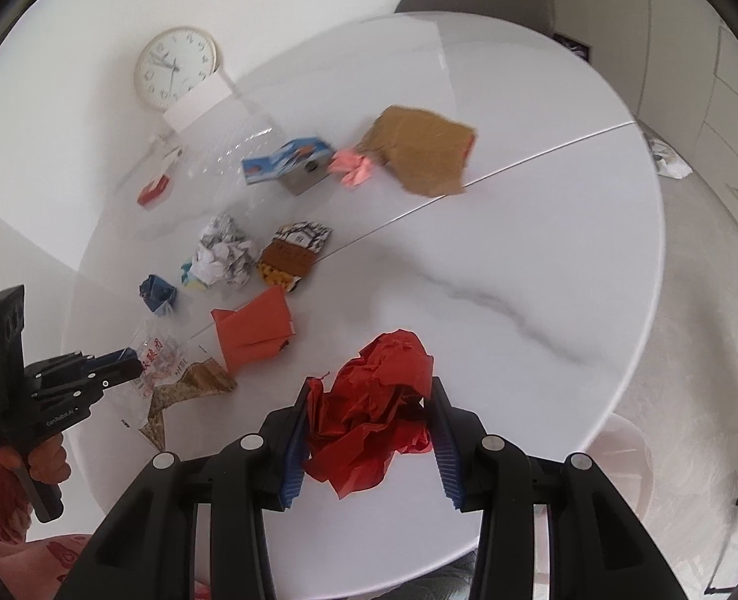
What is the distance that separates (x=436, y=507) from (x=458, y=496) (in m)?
0.106

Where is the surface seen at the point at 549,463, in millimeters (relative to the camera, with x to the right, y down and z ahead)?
(51, 46, 66)

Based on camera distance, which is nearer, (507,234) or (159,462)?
(159,462)

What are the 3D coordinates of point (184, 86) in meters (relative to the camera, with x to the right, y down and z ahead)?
(-0.499, -0.584, 0.556)

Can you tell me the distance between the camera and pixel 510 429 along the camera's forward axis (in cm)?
14.7

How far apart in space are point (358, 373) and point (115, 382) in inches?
8.60

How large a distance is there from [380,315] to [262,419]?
0.115 meters

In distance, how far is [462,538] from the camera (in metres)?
0.128

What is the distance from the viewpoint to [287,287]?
0.761 feet

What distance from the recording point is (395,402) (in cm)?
9.5

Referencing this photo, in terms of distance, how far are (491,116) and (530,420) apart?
283mm

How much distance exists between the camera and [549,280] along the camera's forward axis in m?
0.173

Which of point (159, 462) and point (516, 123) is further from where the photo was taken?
point (516, 123)

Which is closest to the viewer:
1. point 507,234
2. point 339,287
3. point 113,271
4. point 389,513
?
point 389,513

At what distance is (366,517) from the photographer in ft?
0.494

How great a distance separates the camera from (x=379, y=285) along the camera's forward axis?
21.4cm

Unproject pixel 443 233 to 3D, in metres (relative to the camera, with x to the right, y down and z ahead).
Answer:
(0.054, -0.049, 0.214)

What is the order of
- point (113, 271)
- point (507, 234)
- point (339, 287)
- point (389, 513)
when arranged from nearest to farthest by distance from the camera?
point (389, 513) → point (507, 234) → point (339, 287) → point (113, 271)

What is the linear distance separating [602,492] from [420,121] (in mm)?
233

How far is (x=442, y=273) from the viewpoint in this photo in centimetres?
20.1

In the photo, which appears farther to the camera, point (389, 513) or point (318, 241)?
point (318, 241)

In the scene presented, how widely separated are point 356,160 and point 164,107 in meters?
0.772

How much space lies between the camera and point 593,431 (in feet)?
0.419
